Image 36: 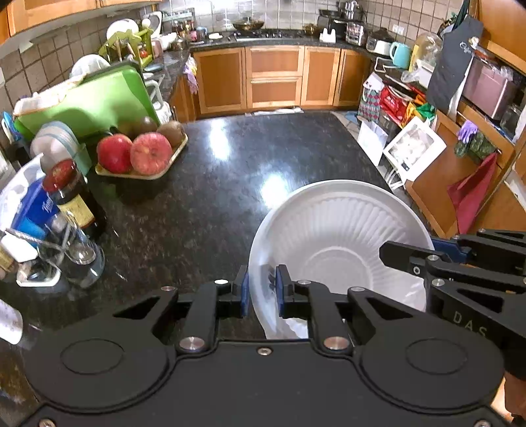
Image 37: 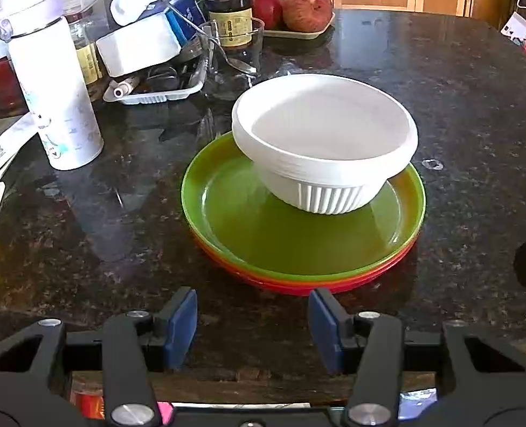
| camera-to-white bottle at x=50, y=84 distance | 32.4 cm. |
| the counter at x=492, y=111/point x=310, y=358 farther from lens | The counter at x=492, y=111. |
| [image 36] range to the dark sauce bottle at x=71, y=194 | 26.8 cm. |
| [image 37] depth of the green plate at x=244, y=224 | 30.1 cm. |
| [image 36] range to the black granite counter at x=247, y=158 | 46.0 cm. |
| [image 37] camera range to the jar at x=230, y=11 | 46.8 cm. |
